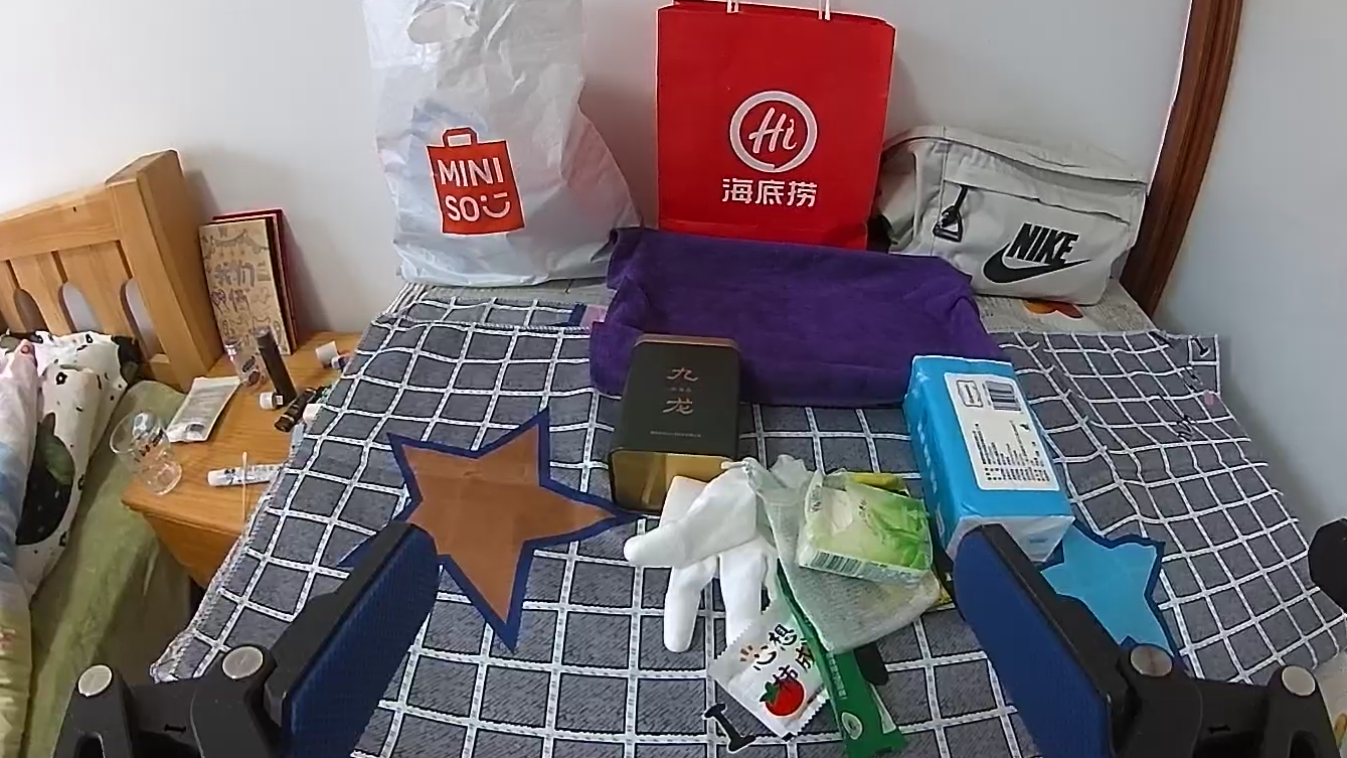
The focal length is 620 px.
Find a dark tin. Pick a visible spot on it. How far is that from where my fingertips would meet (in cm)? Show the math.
Where the fingertips would meet: pixel (697, 513), depth ≈ 13.1 cm
Dark tin: pixel (678, 423), depth ≈ 38.9 cm
Forward = object depth - fingertip depth = 38.9 - 13.1 = 25.8 cm
Right of the fingertips ≈ -1.2 cm
Down from the fingertips ≈ 1.0 cm
Straight-line distance = √(forward² + right² + down²) = √(25.8² + (-1.2)² + 1.0²) = 25.8 cm
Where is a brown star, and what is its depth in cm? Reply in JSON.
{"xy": [498, 509], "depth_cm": 39.6}
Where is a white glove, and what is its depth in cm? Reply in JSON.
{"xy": [708, 543], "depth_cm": 33.1}
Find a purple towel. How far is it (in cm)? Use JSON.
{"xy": [790, 316], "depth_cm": 59.1}
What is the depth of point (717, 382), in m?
0.42
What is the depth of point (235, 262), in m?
0.72
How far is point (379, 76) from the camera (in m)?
0.49
